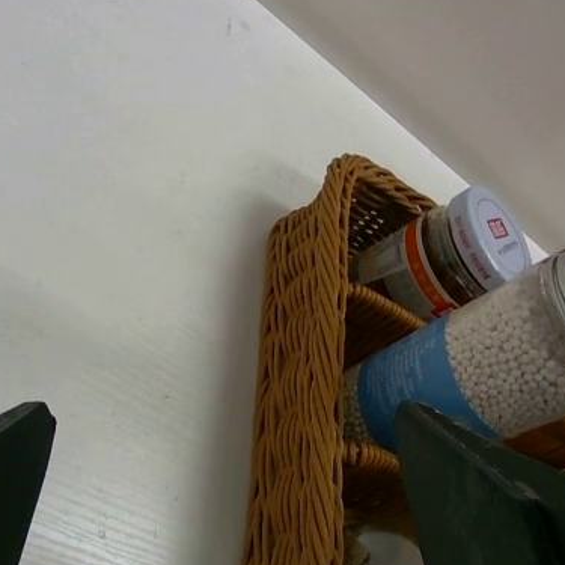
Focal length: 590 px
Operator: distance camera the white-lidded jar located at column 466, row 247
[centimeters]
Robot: 29.4 centimeters
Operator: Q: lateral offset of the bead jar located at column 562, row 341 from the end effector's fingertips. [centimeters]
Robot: right: 11.9 centimeters
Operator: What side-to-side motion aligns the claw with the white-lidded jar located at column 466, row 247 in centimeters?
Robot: right: 11.9 centimeters
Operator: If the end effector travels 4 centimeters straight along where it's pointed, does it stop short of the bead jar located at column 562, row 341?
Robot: yes
